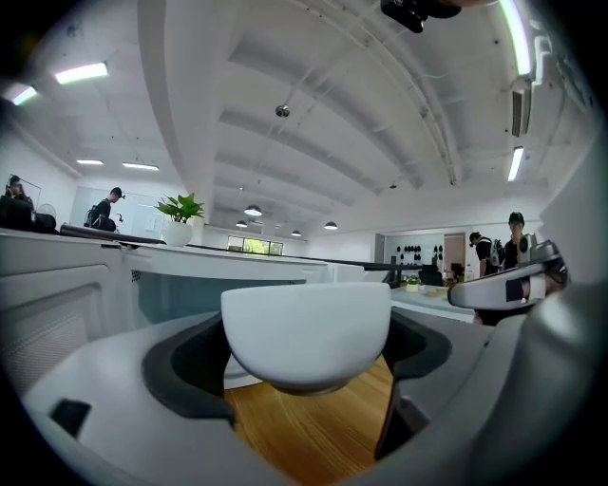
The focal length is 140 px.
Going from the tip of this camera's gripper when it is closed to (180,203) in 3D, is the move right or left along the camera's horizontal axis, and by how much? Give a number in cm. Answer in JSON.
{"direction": "left", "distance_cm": 23.2}

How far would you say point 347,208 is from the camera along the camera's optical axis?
5.857 meters

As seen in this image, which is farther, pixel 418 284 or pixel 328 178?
pixel 328 178

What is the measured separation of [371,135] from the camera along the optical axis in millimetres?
2358

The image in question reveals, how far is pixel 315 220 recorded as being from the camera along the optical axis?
6469 millimetres

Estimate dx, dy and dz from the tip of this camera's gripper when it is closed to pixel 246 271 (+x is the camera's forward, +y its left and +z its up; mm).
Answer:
(94, 94, 12)

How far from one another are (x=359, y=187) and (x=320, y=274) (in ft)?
16.627

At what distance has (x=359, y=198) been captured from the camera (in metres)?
5.489

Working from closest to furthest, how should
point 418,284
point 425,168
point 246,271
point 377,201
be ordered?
point 246,271
point 418,284
point 425,168
point 377,201

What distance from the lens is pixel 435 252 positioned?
14.268 ft

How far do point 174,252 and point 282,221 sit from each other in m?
6.269

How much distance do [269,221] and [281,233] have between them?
779mm

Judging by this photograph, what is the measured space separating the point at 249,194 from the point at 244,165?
1338mm

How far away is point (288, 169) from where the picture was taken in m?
3.982

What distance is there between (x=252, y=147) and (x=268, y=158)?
0.533 metres

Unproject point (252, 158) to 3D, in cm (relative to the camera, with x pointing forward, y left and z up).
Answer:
(348.9, 143.8, 235.6)

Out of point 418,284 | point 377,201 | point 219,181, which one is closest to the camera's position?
point 418,284

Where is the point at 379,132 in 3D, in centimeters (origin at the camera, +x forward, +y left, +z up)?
(232.5, -154.5, 229.4)

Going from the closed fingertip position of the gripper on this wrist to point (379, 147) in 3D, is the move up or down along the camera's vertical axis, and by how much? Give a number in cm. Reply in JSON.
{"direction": "up", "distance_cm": 211.2}

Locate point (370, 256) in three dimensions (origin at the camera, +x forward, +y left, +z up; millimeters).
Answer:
(5232, -2520, -518)

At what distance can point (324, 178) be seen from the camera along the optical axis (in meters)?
4.352

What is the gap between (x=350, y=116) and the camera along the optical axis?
6.630 feet

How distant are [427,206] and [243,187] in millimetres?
5991

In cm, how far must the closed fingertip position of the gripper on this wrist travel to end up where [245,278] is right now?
13.3

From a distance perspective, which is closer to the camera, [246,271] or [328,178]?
[246,271]

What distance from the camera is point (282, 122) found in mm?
2409
